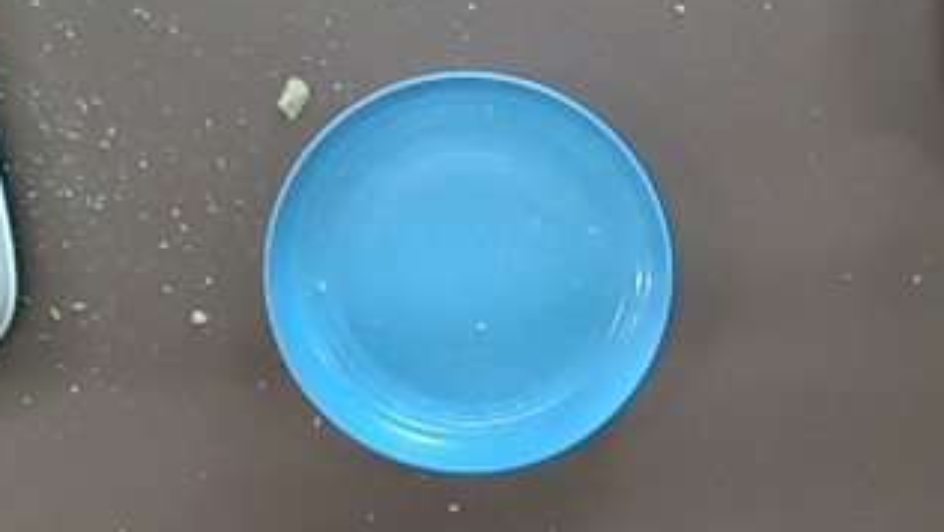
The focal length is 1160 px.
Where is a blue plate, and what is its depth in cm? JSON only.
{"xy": [470, 246], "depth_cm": 57.4}
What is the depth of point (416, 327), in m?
0.582
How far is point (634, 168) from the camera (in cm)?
54.9
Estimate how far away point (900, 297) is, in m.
0.585
